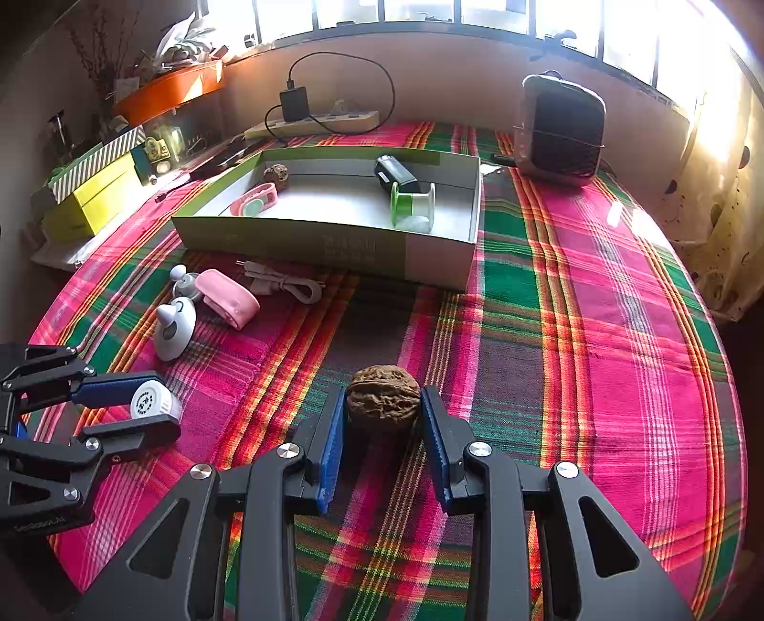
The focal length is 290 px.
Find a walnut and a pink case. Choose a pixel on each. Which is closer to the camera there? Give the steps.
Walnut: pixel (383, 395), depth ≈ 10.8 cm
Pink case: pixel (224, 294), depth ≈ 14.9 cm
Depths: 10.8 < 14.9
Closer: walnut
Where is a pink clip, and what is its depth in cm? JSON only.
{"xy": [266, 192], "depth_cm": 23.7}
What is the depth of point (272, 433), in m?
0.12
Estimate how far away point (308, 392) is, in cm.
13.3
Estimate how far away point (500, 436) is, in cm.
11.5
